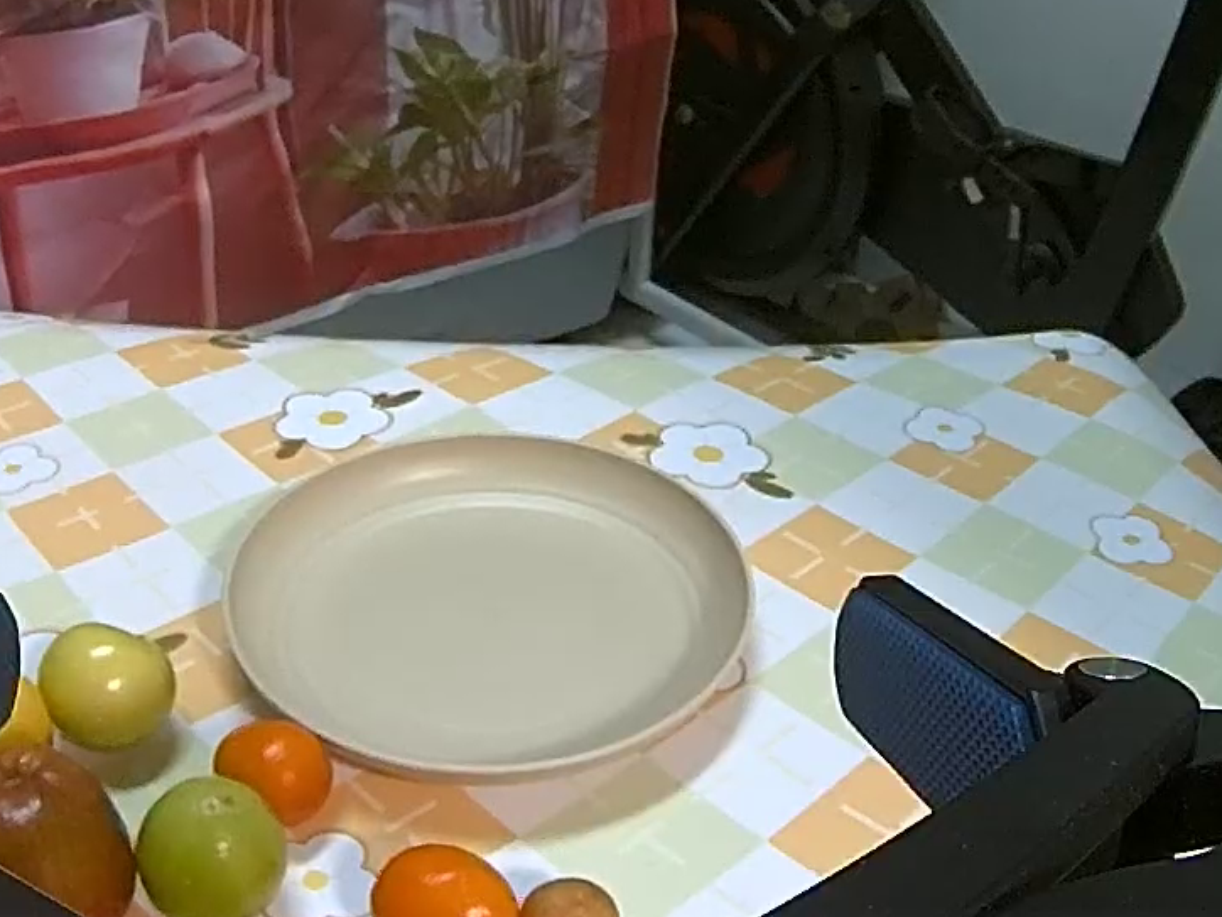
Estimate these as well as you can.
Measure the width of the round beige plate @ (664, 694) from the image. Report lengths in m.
0.193
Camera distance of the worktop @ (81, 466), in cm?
57.0
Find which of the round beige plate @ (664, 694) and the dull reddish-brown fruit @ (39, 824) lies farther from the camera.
round beige plate
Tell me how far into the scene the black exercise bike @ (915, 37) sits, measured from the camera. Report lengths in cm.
127.6
